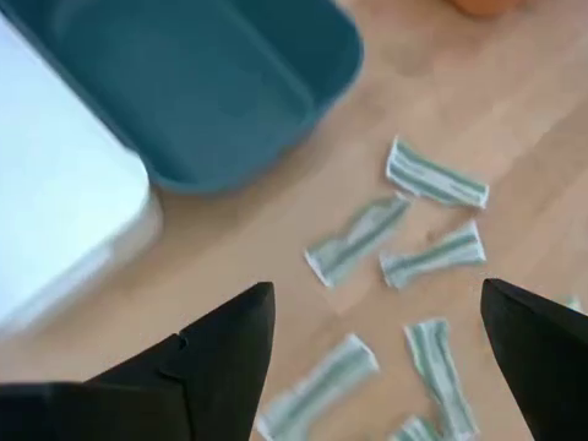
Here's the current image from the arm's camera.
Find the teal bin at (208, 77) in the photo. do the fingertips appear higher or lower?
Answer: Lower.
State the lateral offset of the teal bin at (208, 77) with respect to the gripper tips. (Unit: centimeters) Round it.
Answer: 10 centimetres left.
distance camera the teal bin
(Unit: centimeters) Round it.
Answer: 28 centimetres.
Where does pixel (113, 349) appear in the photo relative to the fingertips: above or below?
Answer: Below.
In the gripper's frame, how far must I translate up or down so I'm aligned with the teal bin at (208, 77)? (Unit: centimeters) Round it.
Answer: 6 centimetres up.
